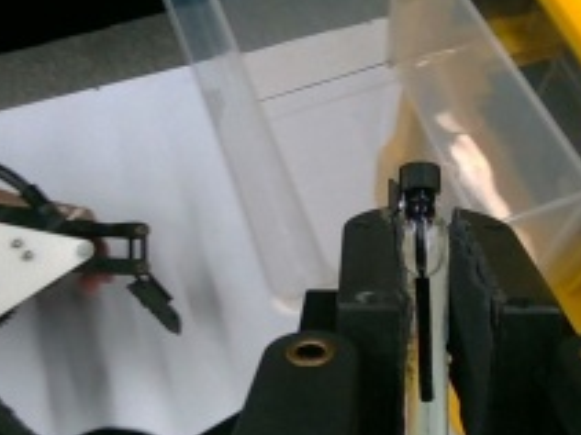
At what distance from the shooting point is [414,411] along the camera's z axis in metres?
0.086

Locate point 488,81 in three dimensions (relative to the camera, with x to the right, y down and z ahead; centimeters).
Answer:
(5.8, -4.0, 17.0)

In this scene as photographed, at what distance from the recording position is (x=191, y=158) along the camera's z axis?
19.63 inches

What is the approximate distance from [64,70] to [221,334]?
43.88 inches

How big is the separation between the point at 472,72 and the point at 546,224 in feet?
0.184

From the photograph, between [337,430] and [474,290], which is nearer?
[337,430]

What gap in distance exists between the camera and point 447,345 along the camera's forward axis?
0.089 meters

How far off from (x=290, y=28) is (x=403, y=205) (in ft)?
0.507

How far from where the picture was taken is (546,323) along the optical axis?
6.9cm

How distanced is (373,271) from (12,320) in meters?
0.421

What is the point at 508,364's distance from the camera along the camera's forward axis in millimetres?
70

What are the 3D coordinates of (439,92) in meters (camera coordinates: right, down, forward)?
(0.053, -0.044, 0.207)

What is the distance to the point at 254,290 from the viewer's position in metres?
0.443

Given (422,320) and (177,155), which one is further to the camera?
(177,155)

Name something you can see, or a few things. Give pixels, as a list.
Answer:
- drawer (304,59)
- small glass vial (419,295)

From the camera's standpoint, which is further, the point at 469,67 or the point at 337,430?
the point at 469,67

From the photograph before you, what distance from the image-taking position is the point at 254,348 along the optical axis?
423 mm

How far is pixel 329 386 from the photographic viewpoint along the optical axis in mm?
63
